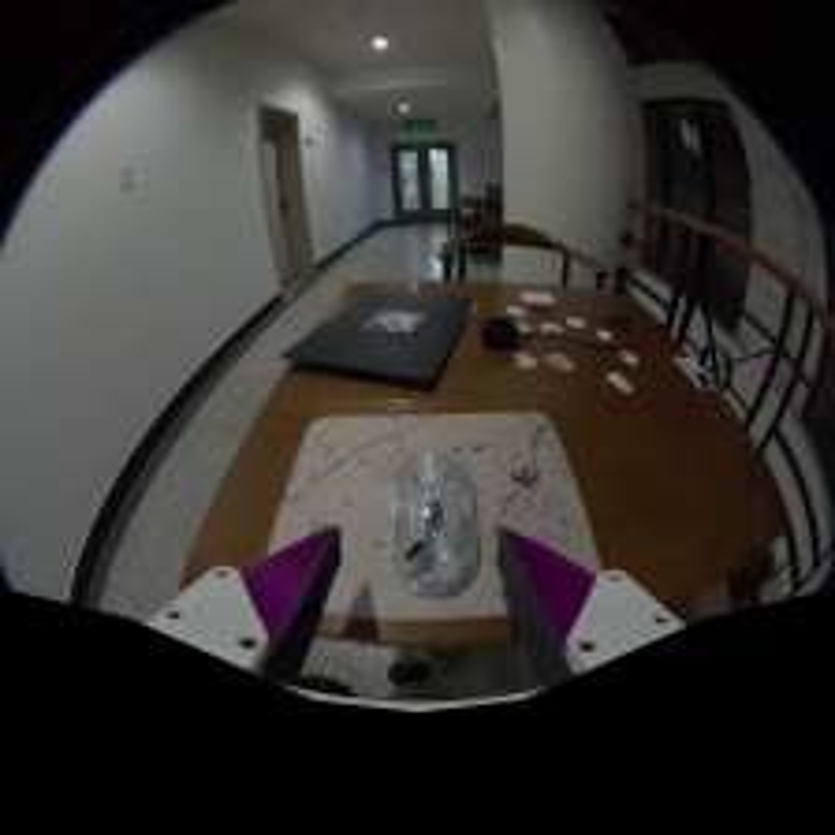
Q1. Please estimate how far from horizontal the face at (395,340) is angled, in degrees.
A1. 2 degrees

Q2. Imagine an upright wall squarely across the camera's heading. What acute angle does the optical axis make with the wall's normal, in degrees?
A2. 41 degrees

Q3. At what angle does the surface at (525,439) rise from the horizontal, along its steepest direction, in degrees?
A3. 1 degree

